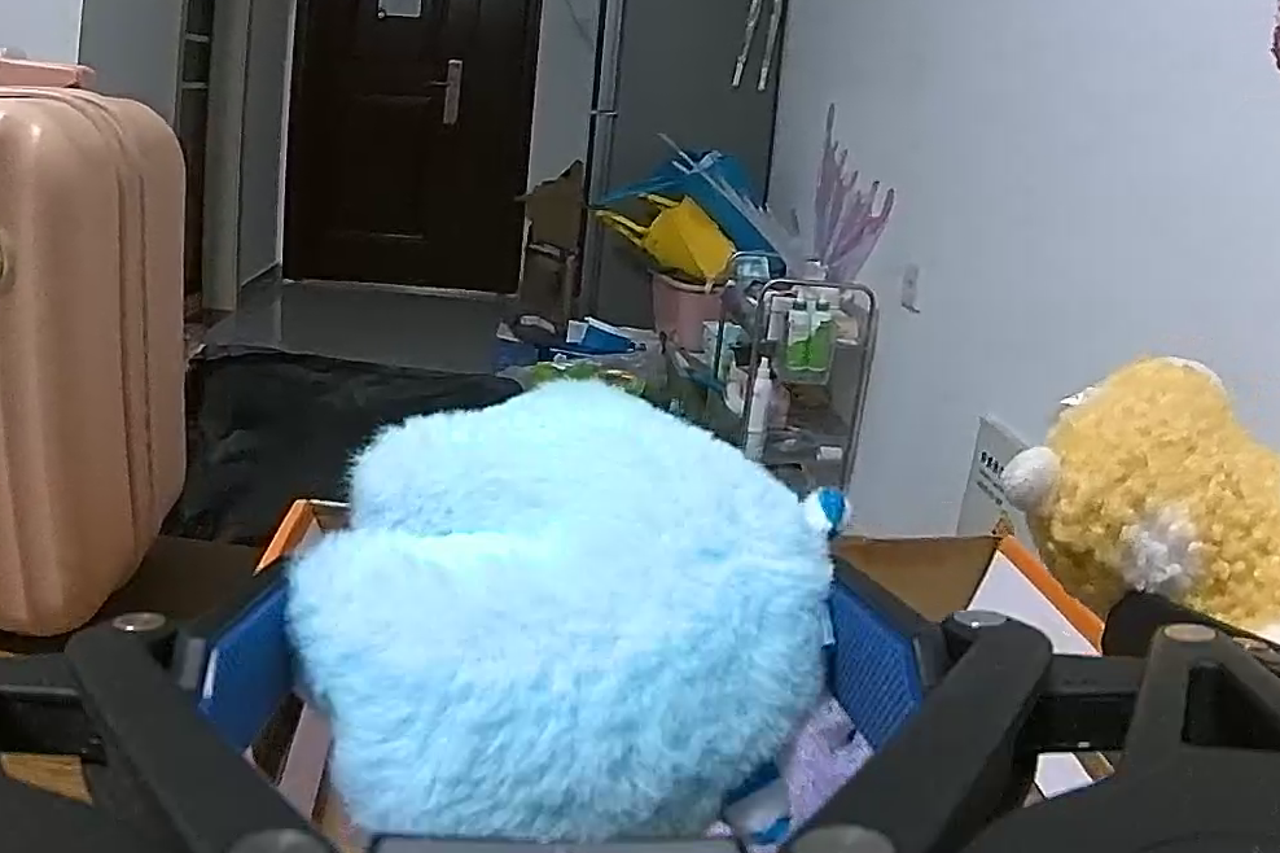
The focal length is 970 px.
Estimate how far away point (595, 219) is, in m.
2.886
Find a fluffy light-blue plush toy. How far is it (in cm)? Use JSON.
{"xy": [565, 619], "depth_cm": 12.1}
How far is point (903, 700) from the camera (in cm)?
10.5
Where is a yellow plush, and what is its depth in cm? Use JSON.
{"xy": [1148, 490], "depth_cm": 17.0}
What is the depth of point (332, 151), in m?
4.668
